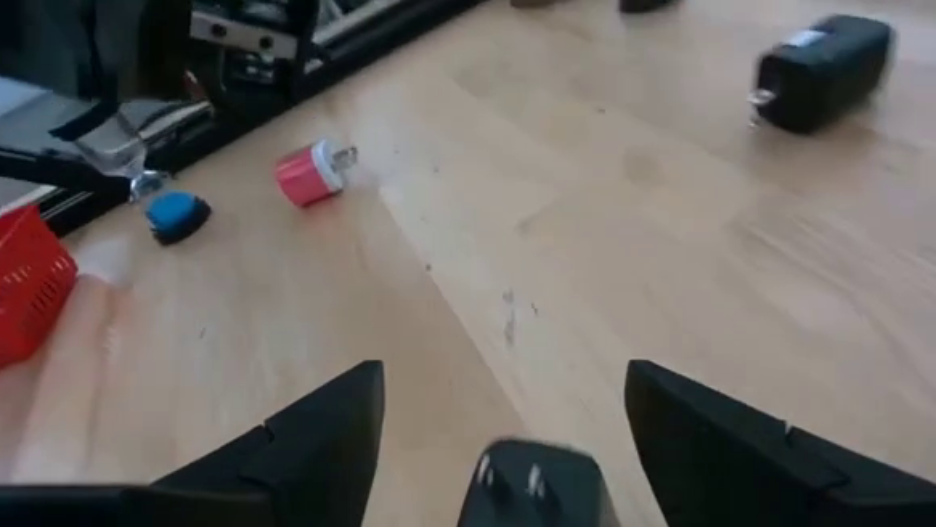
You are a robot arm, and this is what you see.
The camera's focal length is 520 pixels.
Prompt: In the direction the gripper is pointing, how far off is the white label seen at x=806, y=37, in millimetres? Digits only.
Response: 146

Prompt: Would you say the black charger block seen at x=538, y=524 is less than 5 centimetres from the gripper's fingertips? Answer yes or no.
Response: Yes.

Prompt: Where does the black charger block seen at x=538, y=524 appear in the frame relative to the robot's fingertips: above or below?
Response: Below.

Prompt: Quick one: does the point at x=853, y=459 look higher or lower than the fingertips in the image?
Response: Lower.

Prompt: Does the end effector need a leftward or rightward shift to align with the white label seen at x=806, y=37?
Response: right

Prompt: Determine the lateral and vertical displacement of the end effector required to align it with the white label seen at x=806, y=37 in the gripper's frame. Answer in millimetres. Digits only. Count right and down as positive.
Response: 139, -80

